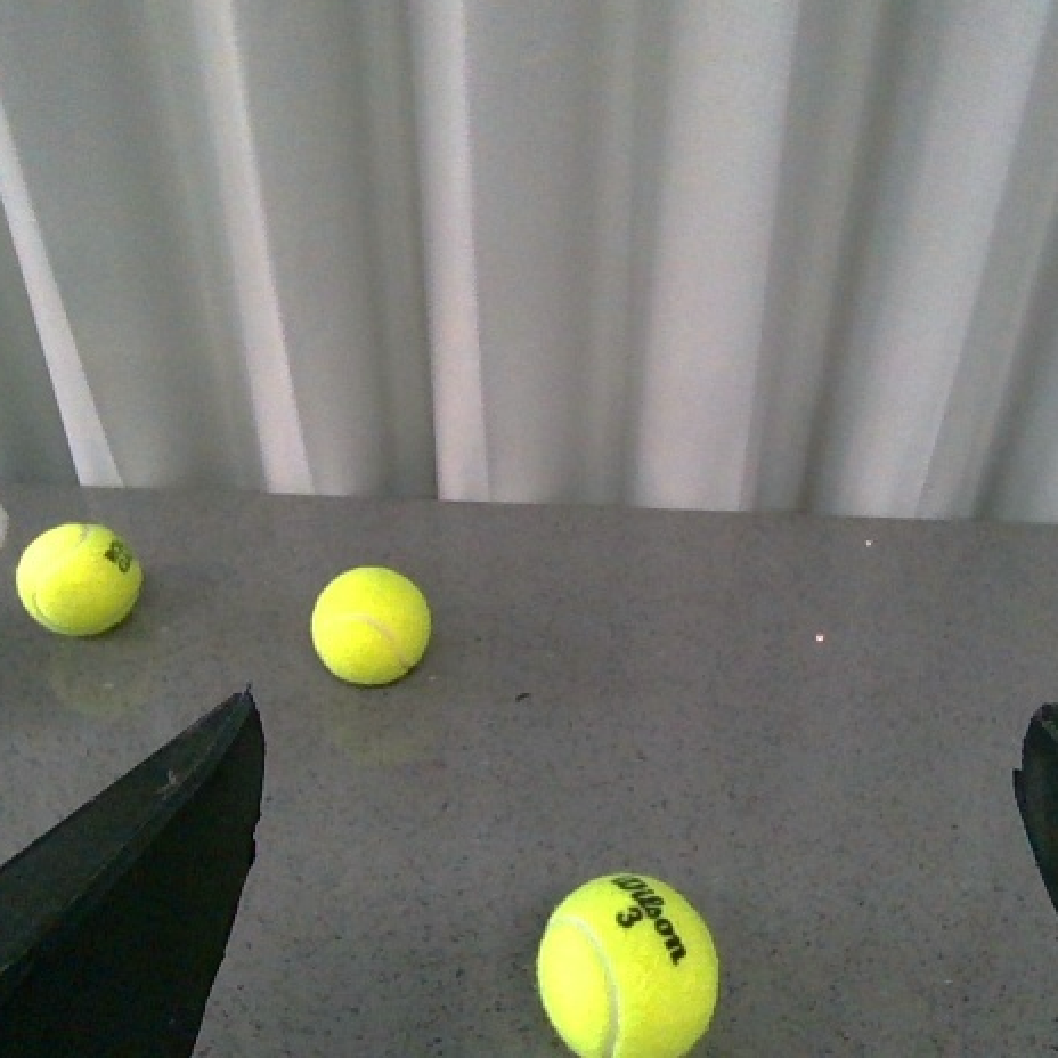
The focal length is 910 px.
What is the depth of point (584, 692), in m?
0.526
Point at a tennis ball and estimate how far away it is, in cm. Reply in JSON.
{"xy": [625, 961], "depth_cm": 31.5}
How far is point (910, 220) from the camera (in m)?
0.612
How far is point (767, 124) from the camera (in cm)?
56.7
